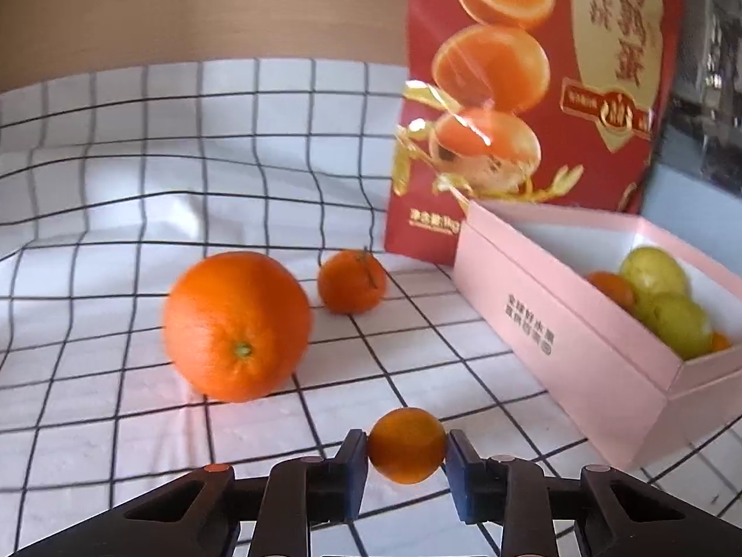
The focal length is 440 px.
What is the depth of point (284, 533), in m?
0.069
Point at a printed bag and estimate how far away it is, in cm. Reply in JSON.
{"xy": [535, 96], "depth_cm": 29.2}
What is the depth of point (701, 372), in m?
0.161
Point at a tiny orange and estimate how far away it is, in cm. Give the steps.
Pixel: (407, 446)
Opposite edges: (379, 473), (435, 417)
Size in pixels = √((435 − 379)² + (473 − 417)²) = 79 px
Real size ≈ 2.6 cm
Depth = focal length × real size / size in pixels = 440 × 2.6 / 79 = 14.5 cm
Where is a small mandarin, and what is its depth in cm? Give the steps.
Pixel: (352, 280)
Opposite edges: (317, 282), (386, 282)
Size in pixels = 386 − 317 = 69 px
Real size ≈ 4.4 cm
Depth = focal length × real size / size in pixels = 440 × 4.4 / 69 = 28.1 cm
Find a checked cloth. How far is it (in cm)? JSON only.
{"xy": [81, 183], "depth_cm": 23.8}
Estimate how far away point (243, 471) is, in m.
0.169
